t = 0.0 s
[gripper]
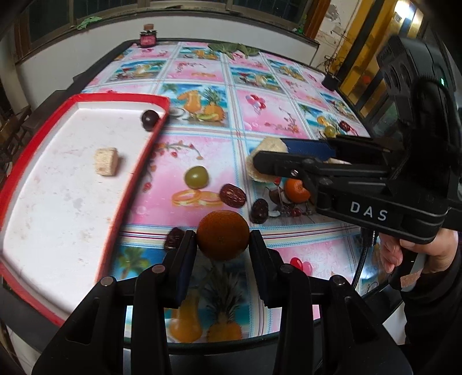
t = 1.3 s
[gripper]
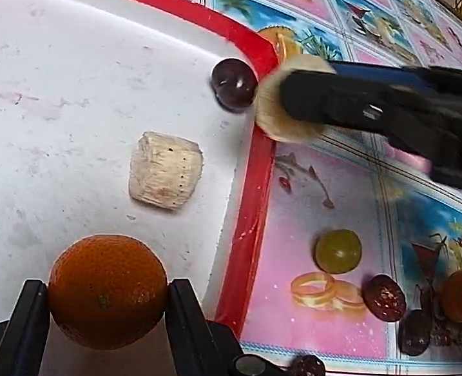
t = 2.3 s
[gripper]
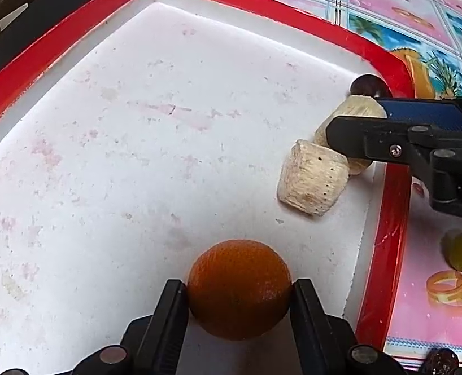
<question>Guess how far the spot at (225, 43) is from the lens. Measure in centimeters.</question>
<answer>22.3</answer>
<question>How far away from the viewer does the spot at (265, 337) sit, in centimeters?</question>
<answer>13.0</answer>
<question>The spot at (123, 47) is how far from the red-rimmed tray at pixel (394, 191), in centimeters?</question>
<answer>18.5</answer>
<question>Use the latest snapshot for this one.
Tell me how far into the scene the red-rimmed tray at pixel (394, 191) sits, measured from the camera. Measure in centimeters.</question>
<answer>15.9</answer>
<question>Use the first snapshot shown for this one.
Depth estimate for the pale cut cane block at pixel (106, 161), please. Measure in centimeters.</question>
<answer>15.3</answer>
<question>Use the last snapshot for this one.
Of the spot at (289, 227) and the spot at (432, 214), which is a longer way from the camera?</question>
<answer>spot at (432, 214)</answer>
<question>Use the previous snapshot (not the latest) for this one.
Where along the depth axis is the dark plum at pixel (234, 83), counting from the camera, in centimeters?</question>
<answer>21.9</answer>
